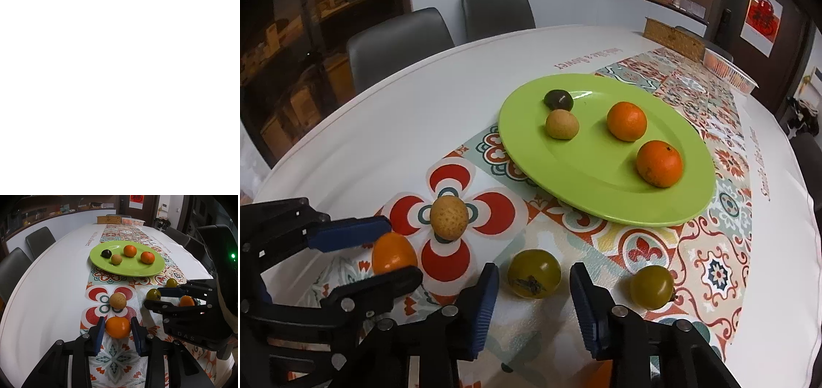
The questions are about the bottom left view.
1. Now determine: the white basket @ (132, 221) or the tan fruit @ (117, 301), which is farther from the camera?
It would be the white basket.
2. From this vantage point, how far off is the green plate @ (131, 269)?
Around 8.2 inches.
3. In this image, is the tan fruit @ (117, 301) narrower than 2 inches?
yes
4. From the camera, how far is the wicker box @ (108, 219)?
About 27.6 inches.
